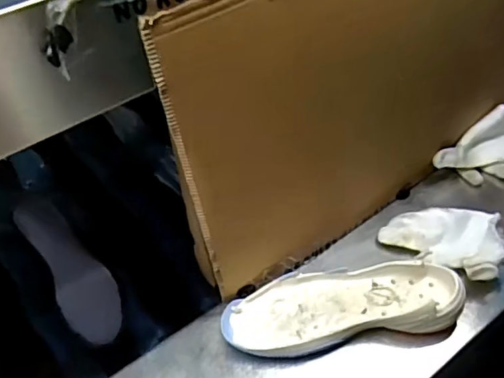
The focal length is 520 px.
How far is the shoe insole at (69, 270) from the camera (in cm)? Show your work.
Edges: (33, 195), (108, 343)
Actual size ~ 22.9 cm
Size in the image = sqrt((108 - 33)**2 + (343 - 195)**2) = 166 px
Distance = focal length * actual size / size in the image = 520 * 22.9 / 166 = 71.7 cm
